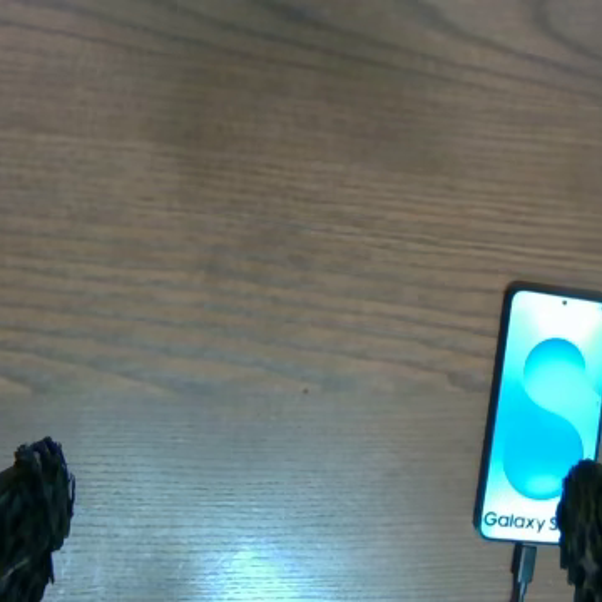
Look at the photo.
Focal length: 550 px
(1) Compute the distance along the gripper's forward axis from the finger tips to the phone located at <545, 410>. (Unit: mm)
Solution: Around 205 mm forward.
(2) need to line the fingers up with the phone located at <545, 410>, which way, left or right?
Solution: Looks like right.
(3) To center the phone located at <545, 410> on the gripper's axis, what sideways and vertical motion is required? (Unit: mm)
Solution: You'd move 145 mm right and 139 mm down.
